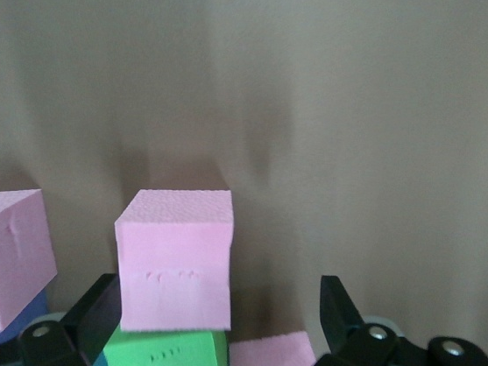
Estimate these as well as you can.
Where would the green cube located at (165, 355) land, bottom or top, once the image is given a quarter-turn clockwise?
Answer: Top.
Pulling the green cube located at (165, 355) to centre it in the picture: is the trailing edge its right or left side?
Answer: Left.
